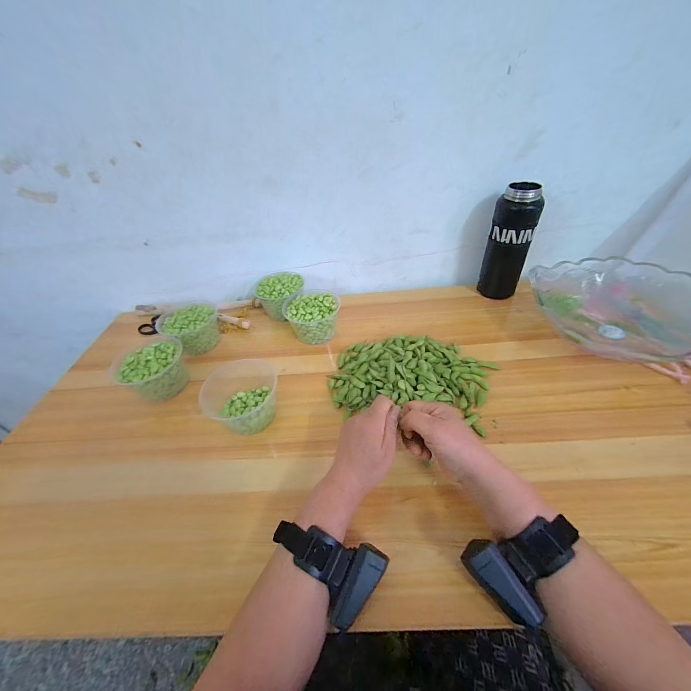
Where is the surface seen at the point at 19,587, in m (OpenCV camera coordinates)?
(-0.396, 0.292, 0.366)

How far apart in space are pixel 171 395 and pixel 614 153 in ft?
3.158

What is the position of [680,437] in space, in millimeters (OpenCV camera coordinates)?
(456, 125, 408)

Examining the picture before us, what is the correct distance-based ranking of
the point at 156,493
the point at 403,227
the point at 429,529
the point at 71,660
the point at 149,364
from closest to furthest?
the point at 429,529 → the point at 156,493 → the point at 149,364 → the point at 403,227 → the point at 71,660

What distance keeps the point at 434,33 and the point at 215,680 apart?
2.627 feet

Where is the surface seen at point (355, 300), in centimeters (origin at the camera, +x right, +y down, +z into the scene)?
(2.3, -10.8, 70.9)

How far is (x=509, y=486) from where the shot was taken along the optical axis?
0.299 metres

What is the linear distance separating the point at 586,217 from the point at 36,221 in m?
1.195

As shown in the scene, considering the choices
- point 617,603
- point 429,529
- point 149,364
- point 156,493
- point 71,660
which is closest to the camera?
point 617,603

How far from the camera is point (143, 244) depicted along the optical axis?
2.215 feet

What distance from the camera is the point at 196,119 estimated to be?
0.518 metres

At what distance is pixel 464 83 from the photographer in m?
0.492

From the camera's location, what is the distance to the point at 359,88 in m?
0.486

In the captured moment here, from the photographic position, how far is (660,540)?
0.333 metres

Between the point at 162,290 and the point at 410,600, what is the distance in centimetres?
81.7

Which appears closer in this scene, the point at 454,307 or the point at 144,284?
the point at 454,307

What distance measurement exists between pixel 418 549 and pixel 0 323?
1275 millimetres

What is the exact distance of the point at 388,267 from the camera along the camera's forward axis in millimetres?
706

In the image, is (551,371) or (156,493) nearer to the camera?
(156,493)

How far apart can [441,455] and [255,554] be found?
0.246m

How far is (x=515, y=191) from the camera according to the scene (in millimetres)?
546

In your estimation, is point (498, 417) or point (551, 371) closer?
point (498, 417)

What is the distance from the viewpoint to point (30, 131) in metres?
0.508
